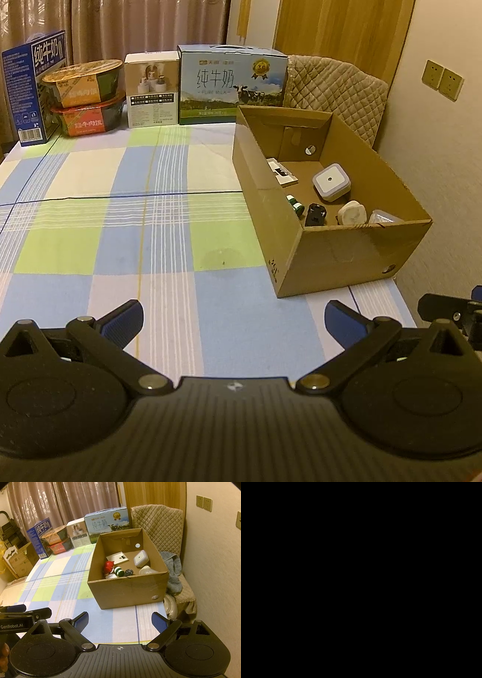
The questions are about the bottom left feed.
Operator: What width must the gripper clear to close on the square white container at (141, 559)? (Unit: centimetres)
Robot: Maybe 6.9 centimetres.
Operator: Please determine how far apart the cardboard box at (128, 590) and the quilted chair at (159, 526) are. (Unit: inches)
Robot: It's about 27.2 inches.
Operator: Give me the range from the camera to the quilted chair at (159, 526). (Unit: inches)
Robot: It's about 28.7 inches away.
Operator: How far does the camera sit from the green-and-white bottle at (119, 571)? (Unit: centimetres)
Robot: It's about 44.0 centimetres away.
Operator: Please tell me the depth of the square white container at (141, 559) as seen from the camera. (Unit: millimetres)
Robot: It's 451 millimetres away.
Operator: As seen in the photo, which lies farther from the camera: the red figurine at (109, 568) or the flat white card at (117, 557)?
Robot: The flat white card is more distant.
